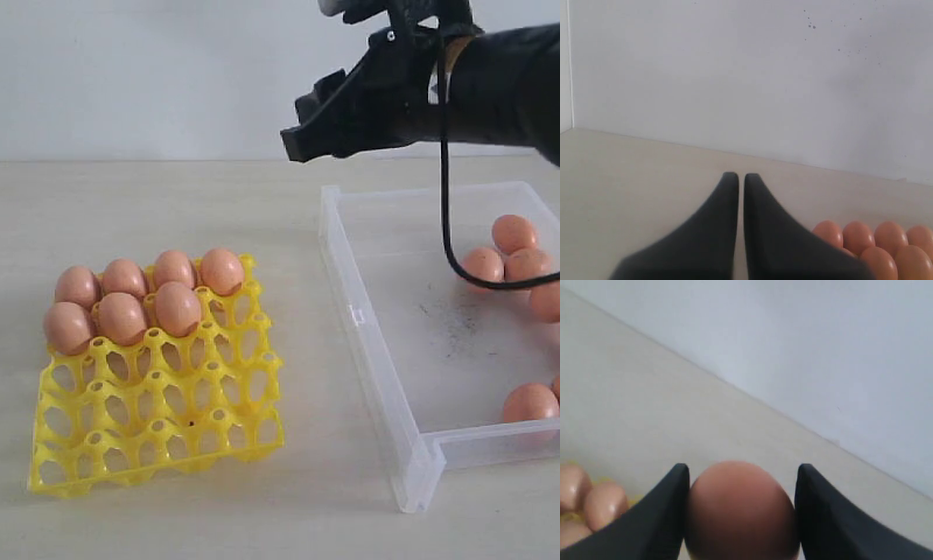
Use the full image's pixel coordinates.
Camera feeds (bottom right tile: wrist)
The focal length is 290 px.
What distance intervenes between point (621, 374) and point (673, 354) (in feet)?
0.365

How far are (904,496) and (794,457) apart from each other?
167mm

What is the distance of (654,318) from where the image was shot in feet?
1.857

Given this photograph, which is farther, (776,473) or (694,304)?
(694,304)

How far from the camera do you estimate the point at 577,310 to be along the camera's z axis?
2.091 ft

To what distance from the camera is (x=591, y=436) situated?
0.421 m

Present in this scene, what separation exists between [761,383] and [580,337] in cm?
37.5

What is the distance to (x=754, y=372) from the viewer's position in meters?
0.501

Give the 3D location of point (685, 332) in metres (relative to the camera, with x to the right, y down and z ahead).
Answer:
(-0.114, -0.141, 0.542)

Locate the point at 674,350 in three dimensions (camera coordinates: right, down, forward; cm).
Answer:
(-14.5, -11.6, 58.8)

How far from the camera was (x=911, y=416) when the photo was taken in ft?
1.289

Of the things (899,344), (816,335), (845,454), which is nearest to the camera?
(899,344)

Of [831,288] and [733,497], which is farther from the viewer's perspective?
[831,288]

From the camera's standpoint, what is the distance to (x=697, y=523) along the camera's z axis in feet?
0.308

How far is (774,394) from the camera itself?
1.649ft

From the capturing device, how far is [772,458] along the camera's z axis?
441 mm

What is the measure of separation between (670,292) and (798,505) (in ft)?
1.584

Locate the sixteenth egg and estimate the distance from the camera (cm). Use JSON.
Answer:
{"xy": [740, 513], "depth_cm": 9.1}
